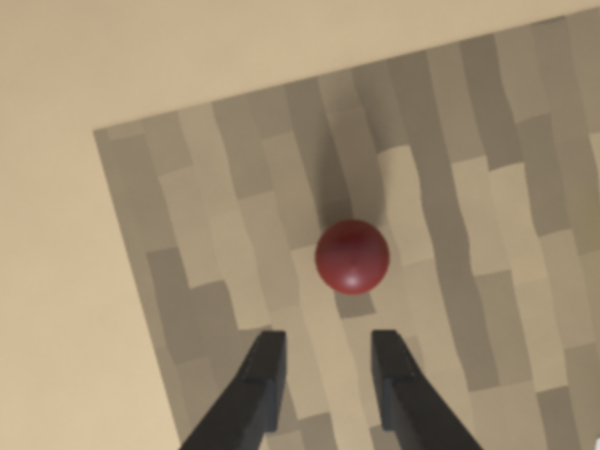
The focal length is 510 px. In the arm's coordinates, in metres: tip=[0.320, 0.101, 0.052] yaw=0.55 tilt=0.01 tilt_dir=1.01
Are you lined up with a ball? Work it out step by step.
Ball: at (351, 256)
Where the gripper would land: (326, 272)
Offset right in the image ≈ 0.013 m
Offset up in the image ≈ 0.010 m
Image right, in the arm's axes = (cos(yaw), sin(yaw)) = (cos(0.55), sin(0.55)) = (0.853, 0.523)
Image up, in the arm's axes = (-sin(yaw), cos(yaw)) = (-0.523, 0.853)
Move = offset right × image right + offset up × image up = 0.013 × (0.853, 0.523) + 0.010 × (-0.523, 0.853) = (0.006, 0.015) m
Goal = tip + move = (0.320, 0.101) + (0.006, 0.015) = (0.326, 0.116) m
Length of the move = √(0.006² + 0.015²) = 0.016 m
Lined up (within 0.02 m)? 0.016 < 0.02, so yes
